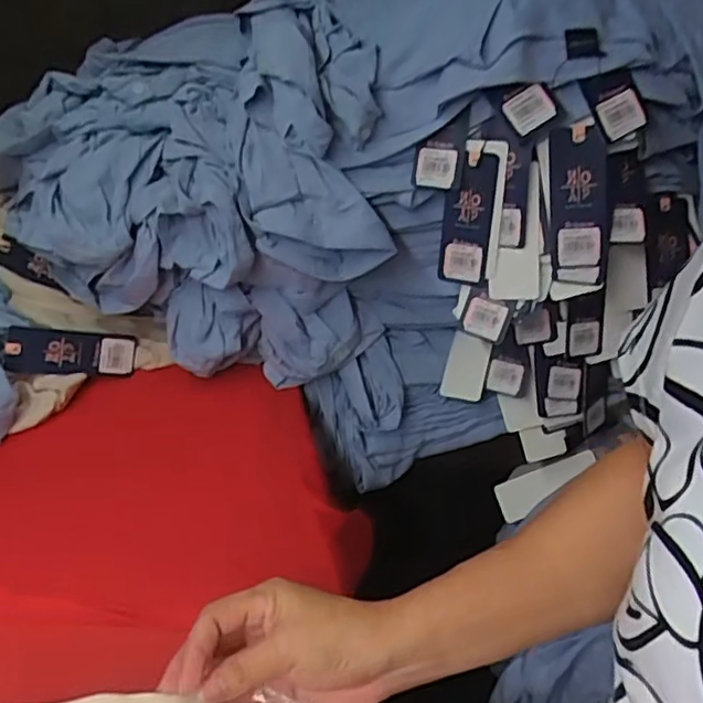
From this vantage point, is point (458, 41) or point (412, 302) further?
point (412, 302)

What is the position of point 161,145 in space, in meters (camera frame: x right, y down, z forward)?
(-0.172, -0.188, 0.618)

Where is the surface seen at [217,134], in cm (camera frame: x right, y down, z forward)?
(-11.7, -19.1, 59.6)

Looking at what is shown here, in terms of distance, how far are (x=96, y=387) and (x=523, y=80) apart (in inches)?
19.12

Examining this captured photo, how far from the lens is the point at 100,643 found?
45.8cm

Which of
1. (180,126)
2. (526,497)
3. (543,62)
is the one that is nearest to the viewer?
(543,62)

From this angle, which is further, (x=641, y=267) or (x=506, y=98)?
(x=641, y=267)

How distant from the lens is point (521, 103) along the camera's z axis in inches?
21.49

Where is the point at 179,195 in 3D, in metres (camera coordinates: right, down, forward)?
(-0.148, -0.134, 0.585)

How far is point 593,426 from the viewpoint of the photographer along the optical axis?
0.745 m

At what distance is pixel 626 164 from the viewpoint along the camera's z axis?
58.8cm

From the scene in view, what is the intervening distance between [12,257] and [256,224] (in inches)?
12.23

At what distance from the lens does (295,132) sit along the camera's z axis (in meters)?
0.561

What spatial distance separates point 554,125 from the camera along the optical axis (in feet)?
1.815

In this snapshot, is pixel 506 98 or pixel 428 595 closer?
pixel 428 595

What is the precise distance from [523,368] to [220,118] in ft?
1.248

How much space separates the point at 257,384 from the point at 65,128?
0.992 feet

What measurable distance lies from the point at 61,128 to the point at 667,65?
532mm

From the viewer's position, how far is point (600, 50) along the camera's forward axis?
21.14 inches

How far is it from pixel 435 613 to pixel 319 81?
0.405m

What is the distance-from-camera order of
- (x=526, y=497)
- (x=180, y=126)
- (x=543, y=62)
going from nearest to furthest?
(x=543, y=62), (x=180, y=126), (x=526, y=497)

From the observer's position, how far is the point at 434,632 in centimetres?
37.5

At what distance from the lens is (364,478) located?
0.729 metres
